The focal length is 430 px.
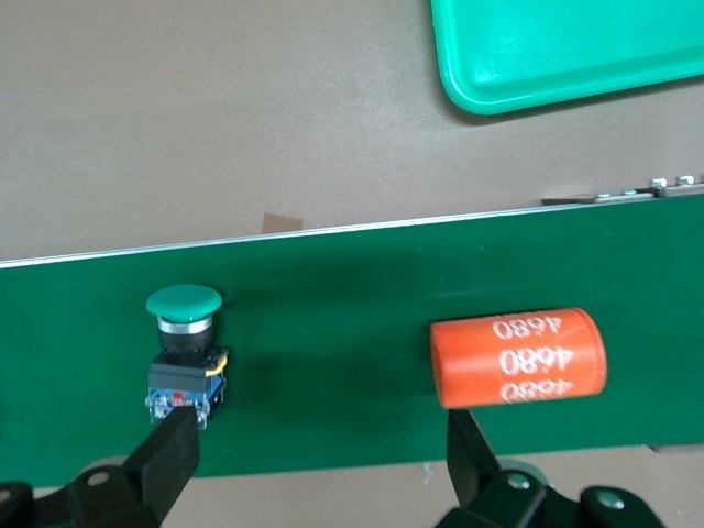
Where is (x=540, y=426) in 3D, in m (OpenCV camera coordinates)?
(0.112, 0.097, 0.254)

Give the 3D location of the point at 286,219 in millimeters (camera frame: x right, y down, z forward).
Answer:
(-50, -34, 313)

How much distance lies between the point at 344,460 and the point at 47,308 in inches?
7.92

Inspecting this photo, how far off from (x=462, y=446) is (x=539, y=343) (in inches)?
4.26

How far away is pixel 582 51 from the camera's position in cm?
28.4

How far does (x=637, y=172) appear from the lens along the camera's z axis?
0.297 m

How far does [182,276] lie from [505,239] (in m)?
0.186

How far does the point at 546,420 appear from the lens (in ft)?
0.833

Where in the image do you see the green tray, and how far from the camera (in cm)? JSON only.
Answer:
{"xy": [571, 65], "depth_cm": 28.5}

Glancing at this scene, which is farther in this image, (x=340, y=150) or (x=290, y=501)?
(x=290, y=501)

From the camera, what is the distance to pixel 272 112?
0.985ft

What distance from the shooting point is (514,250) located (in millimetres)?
238

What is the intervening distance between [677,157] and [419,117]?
182mm

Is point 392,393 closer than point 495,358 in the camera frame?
No

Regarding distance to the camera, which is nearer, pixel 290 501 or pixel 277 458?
pixel 277 458

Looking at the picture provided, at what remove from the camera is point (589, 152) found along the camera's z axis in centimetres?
29.6

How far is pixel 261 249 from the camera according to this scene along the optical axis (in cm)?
24.3

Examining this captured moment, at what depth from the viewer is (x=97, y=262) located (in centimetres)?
24.7
